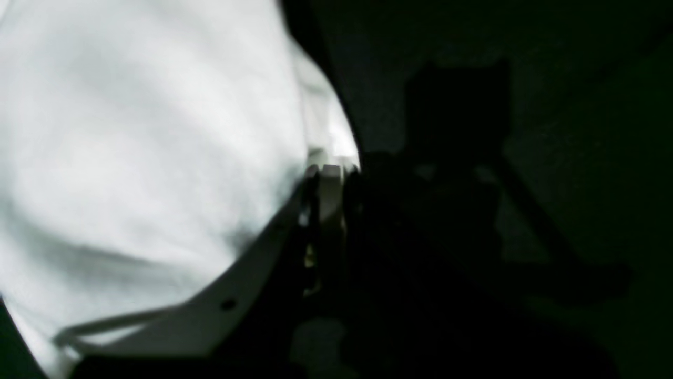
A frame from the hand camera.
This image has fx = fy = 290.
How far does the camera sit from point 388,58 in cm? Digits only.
12.8

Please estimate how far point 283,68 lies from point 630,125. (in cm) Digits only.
13.7

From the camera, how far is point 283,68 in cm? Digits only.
11.9

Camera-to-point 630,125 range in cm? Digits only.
10.8

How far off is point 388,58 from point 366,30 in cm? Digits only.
1.7

